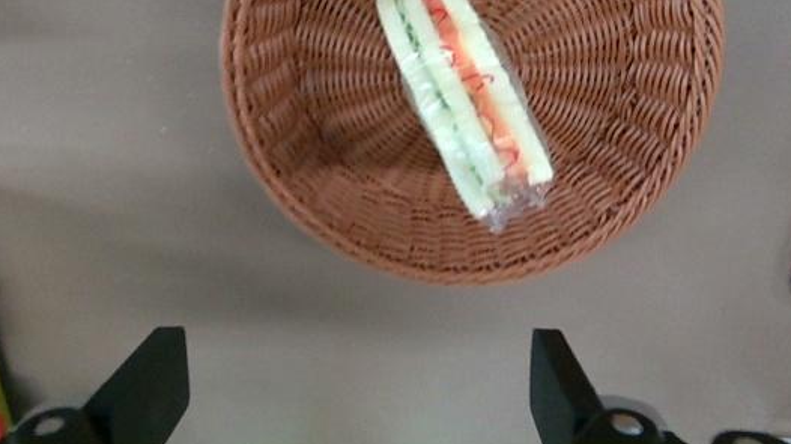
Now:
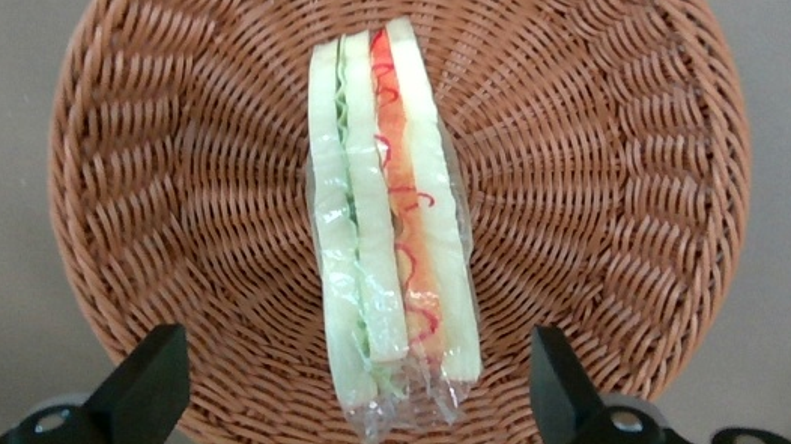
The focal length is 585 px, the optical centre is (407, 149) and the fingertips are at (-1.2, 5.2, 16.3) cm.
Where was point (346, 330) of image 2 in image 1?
[464, 174]
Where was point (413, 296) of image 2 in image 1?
[498, 142]
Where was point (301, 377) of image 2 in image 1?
[440, 217]
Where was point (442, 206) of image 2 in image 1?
[500, 80]
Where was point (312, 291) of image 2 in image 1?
[428, 159]
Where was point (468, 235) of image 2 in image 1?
[521, 92]
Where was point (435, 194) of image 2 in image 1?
[493, 73]
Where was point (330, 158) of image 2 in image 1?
[416, 71]
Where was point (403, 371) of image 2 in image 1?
[505, 187]
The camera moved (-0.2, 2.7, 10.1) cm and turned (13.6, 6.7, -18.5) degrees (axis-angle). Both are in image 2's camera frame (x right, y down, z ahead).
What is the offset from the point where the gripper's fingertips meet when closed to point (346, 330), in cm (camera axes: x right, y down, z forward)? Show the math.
Match in image 1: (464, 174)
Lens distortion: small
Without the rotation = (464, 174) rotated by (-13.6, -6.7, 18.5) degrees = (363, 321)
Disparity in x = 363 - 346 = 17 px
Pixels from centre = 363 - 407 = -44 px
Depth = (focal length * move right - pixels from centre * move ahead) / disparity = (585 * (-0.2) - (-44) * 10.1) / 17 = (-117 - (-444.4)) / 17 = 327.4 / 17 = 19.3 cm
Right of the camera = (x - centre x) * depth / focal length = (346 - 407) * 19.3 / 585 = -2.0 cm
Down from the camera = (y - centre y) * depth / focal length = (330 - 149) * 19.3 / 585 = 6.0 cm
From the fingertips = (right, down, depth) - fingertips = (-2.0, 6.0, 19.3) - (-1.2, 5.2, 16.3) = (-0.8, 0.8, 3.0) cm
Would the fingertips close on that exact spot? no
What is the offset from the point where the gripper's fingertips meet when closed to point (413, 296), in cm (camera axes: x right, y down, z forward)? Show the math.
Match in image 1: (498, 142)
Lens distortion: small
Without the rotation = (498, 142) rotated by (-13.6, -6.7, 18.5) degrees = (406, 299)
Disparity in x = 406 - 413 = -7 px, too small to triangulate
Depth by eye: about 18.6 cm
Right of the camera = (x - centre x) * depth / focal length = (413 - 407) * 18.6 / 585 = 0.2 cm
Down from the camera = (y - centre y) * depth / focal length = (296 - 149) * 18.6 / 585 = 4.7 cm
From the fingertips = (right, down, depth) - fingertips = (0.2, 4.7, 18.6) - (-1.2, 5.2, 16.3) = (1.4, -0.5, 2.3) cm
Would the fingertips close on that exact spot? no
